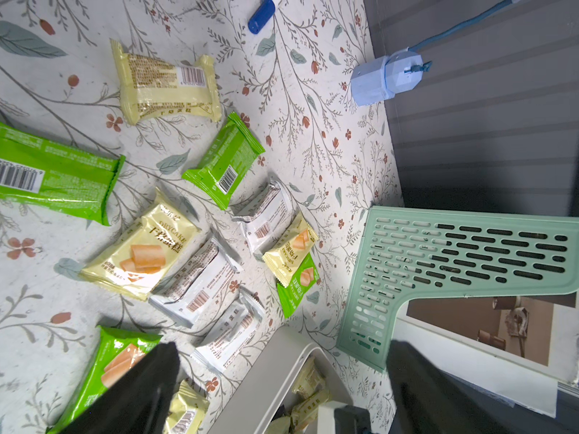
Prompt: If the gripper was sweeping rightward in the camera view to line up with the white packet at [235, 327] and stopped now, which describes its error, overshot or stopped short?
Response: overshot

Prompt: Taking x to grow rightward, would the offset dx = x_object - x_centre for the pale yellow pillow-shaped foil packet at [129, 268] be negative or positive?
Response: negative

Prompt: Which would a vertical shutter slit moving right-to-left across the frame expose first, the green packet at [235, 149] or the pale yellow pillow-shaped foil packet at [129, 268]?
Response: the green packet

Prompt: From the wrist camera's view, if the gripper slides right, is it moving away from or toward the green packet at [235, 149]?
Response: away from

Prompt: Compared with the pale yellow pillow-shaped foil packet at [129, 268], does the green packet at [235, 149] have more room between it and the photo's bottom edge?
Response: yes

